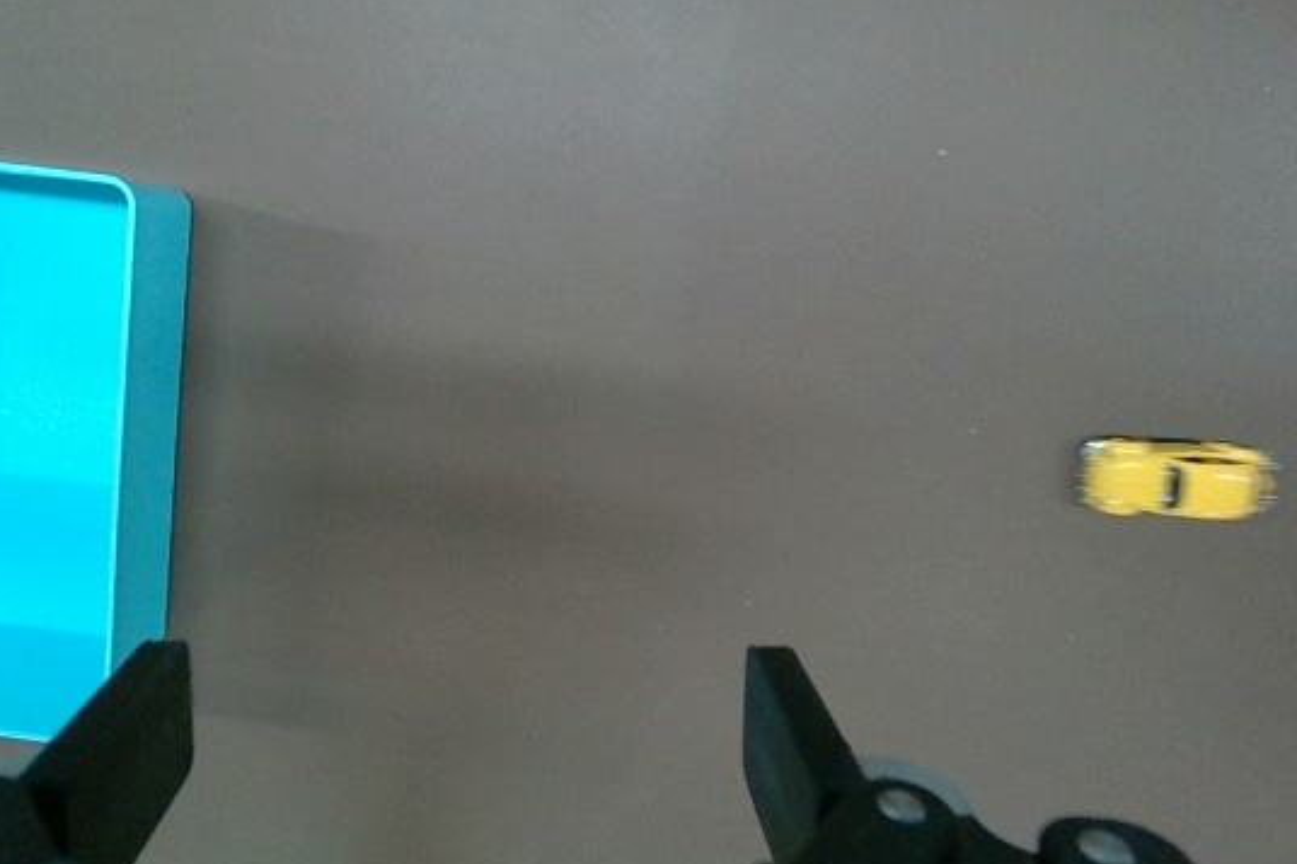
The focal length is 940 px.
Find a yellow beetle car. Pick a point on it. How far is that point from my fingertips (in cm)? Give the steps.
Where the fingertips would meet: pixel (471, 665), depth ≈ 16.4 cm
Yellow beetle car: pixel (1128, 475), depth ≈ 57.0 cm
Ahead = object depth - fingertip depth = 57.0 - 16.4 = 40.6 cm
Right of the fingertips ≈ 37.7 cm
Down from the fingertips ≈ 3.9 cm
Distance = sqrt(ahead^2 + right^2 + down^2) = sqrt(40.6^2 + 37.7^2 + 3.9^2) = 55.5 cm
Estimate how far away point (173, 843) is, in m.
0.643
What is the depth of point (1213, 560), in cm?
59.8
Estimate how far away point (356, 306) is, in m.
0.588
